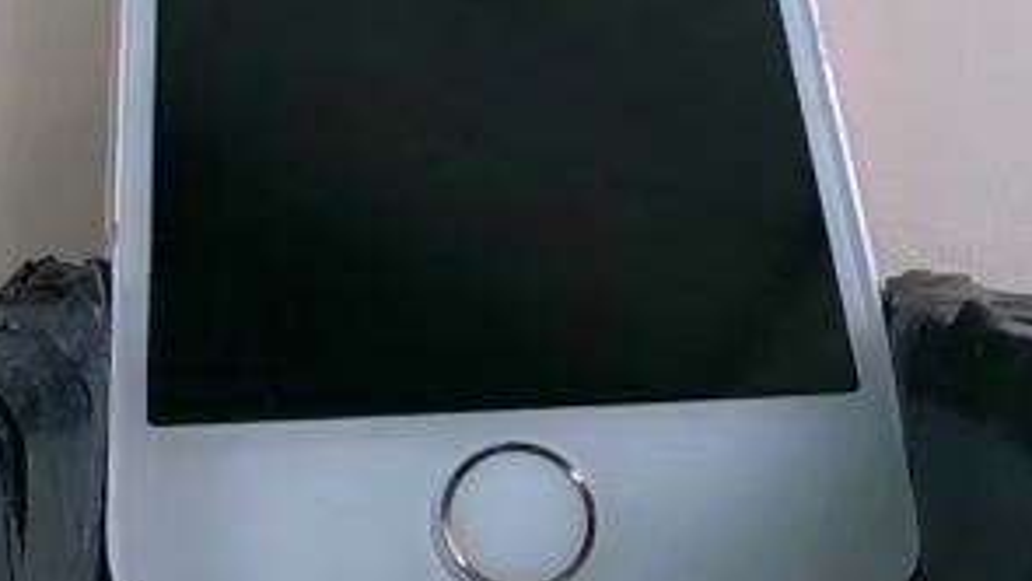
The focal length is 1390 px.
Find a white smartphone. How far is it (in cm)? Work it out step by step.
Pixel: (477, 5)
Edges: (116, 60), (815, 29)
Apparent size = sqrt((815 - 116)**2 + (60 - 29)**2) = 700 px
Actual size ~ 5.4 cm
Depth = focal length * actual size / apparent size = 1390 * 5.4 / 700 = 10.7 cm
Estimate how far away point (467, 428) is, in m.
0.09
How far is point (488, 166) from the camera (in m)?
0.10
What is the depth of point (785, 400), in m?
0.09
